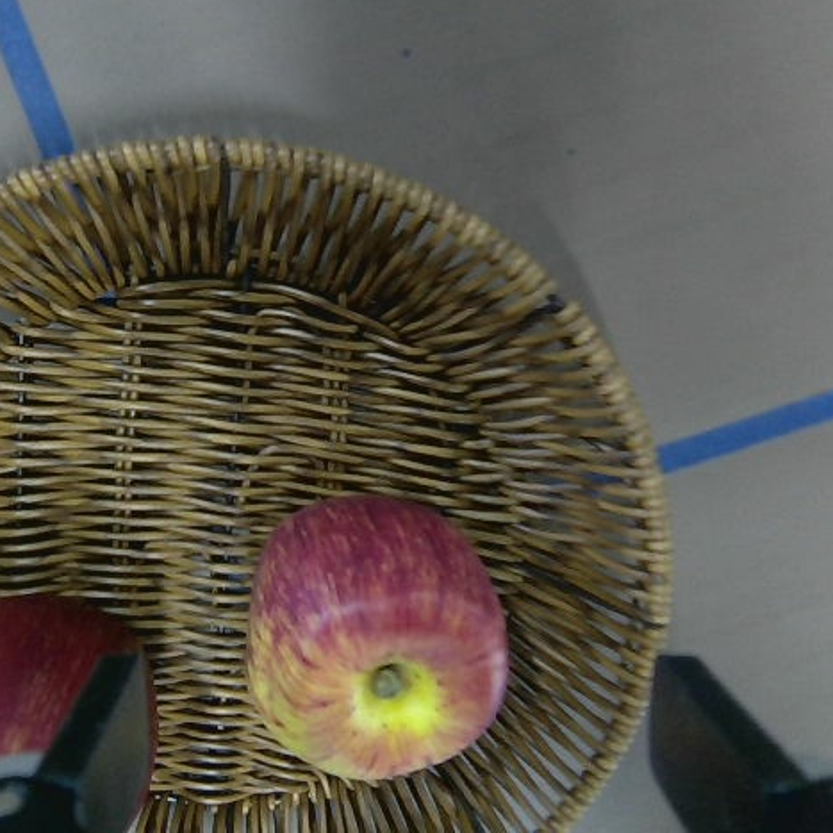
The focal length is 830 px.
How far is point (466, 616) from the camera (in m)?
0.22
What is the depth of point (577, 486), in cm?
25.4
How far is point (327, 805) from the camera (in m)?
0.30
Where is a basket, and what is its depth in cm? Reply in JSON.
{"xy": [141, 350], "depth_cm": 25.5}
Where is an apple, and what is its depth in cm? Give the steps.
Position in the image: (375, 623)
Edge pixels: (377, 496), (377, 778)
Apparent size = 778 − 496 = 282 px
Real size ≈ 7.7 cm
Distance = focal length × real size ÷ apparent size = 830 × 7.7 ÷ 282 = 22.7 cm
